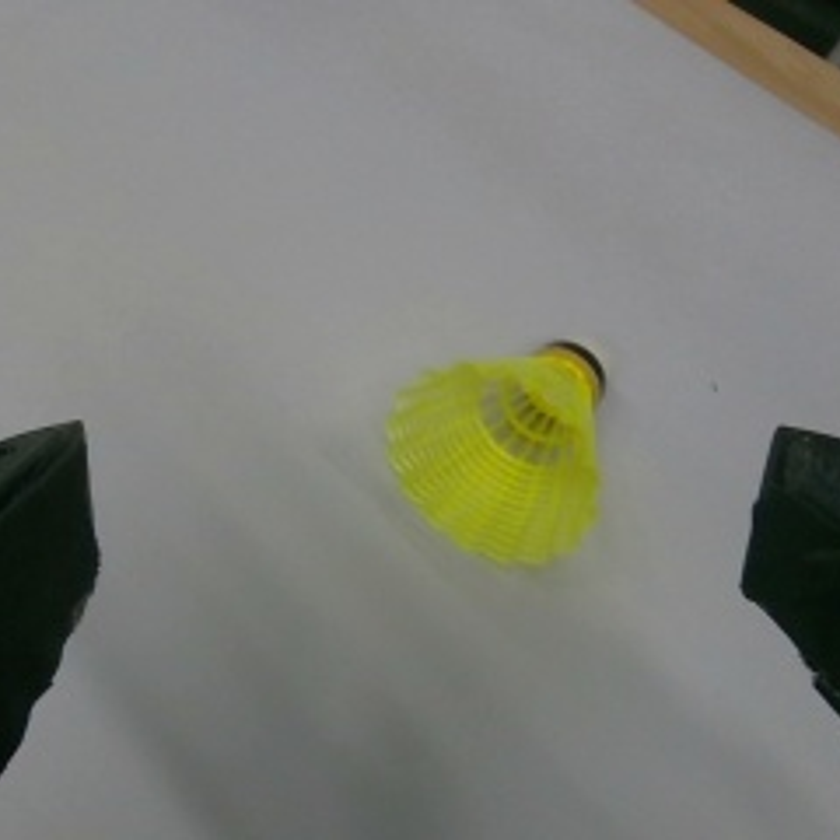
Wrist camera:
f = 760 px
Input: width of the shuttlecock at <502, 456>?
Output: 66 mm
